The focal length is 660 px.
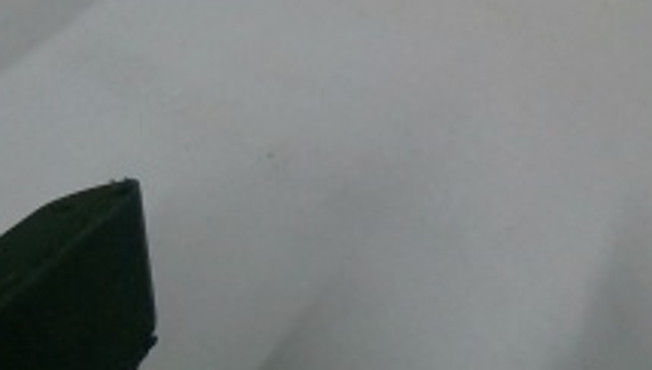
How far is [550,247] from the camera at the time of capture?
5.43 inches

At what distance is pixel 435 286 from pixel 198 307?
0.05 metres

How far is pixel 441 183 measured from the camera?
14.8 cm

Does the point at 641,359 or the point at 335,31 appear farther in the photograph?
the point at 335,31

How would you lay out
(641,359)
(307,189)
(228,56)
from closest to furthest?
(641,359), (307,189), (228,56)

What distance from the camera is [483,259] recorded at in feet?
0.45

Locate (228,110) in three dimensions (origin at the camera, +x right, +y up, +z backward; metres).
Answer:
(-0.022, 0.018, -0.159)

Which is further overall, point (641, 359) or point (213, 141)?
point (213, 141)

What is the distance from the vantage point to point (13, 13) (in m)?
0.18

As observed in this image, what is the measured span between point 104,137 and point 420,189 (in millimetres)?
72

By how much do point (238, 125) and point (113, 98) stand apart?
30mm

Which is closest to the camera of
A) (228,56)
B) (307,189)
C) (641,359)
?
(641,359)

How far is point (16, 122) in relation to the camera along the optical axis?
158mm

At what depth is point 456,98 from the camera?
162 mm

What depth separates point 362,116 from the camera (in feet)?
0.52

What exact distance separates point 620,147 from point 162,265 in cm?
10.8

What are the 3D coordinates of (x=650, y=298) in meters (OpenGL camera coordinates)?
(0.068, -0.024, -0.131)

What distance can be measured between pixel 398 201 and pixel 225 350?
0.05 meters

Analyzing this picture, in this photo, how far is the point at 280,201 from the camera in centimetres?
14.5

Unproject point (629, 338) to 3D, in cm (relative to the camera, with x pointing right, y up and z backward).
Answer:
(6.1, -3.1, -12.6)

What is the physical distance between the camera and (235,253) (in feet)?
0.46

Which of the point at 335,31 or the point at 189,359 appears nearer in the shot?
the point at 189,359
